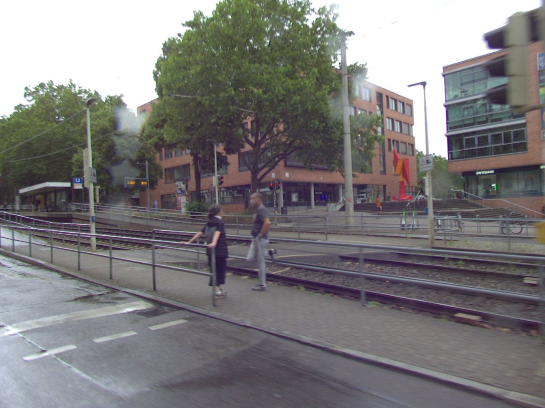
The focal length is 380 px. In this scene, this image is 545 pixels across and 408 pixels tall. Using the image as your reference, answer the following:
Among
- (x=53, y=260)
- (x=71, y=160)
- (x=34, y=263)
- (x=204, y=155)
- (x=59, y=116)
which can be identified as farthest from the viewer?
(x=59, y=116)

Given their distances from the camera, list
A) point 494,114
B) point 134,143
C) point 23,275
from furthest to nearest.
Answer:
point 134,143
point 494,114
point 23,275

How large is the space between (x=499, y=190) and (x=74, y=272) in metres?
46.9

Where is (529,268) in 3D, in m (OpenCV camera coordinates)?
(6.21, 1.52, 9.23)

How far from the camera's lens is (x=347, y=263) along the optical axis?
11233 mm

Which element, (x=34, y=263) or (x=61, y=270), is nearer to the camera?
(x=61, y=270)

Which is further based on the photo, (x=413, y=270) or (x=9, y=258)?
(x=9, y=258)

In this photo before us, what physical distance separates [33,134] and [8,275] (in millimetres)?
46128

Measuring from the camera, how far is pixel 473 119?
129ft

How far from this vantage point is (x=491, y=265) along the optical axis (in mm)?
9874

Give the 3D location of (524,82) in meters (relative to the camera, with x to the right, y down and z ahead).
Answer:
(2.26, -1.06, 3.42)

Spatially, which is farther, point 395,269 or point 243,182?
point 243,182

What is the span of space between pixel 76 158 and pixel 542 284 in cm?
5353

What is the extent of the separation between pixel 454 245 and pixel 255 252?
7979 mm

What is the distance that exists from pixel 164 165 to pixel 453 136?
39.0 meters

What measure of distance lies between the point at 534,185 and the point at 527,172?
1.46 m

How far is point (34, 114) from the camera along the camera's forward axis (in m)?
54.2

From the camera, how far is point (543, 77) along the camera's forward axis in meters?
3.25

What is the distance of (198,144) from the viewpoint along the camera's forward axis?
90.7 ft

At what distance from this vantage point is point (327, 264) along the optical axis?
11.2 meters

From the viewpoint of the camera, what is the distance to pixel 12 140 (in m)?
53.8

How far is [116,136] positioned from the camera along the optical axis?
142 feet

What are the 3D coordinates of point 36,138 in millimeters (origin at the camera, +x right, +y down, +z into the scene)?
(-29048, -7863, 47651)
